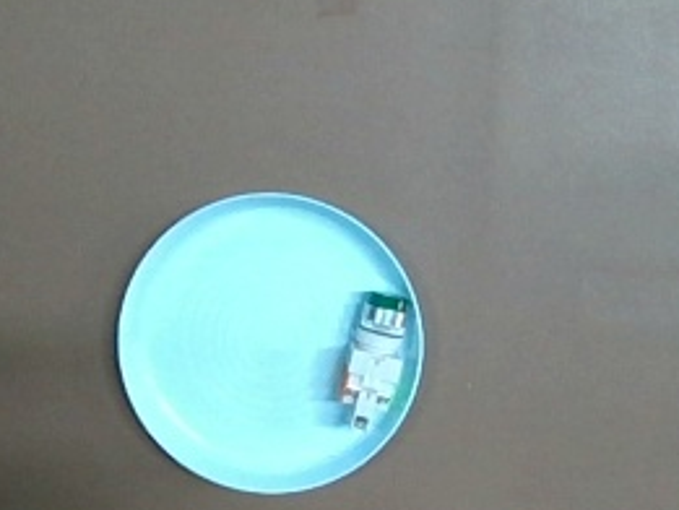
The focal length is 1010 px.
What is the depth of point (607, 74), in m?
0.598
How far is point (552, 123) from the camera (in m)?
0.604
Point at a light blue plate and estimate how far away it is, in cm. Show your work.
Position in the image: (240, 305)
Opposite edges: (164, 236), (379, 451)
Span in the image = √((379 − 164)² + (451 − 236)²) = 304 px
True span ≈ 18.6 cm
Depth = focal length × true span / span in the image = 1010 × 18.6 / 304 = 61.8 cm
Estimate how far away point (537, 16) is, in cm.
59.4
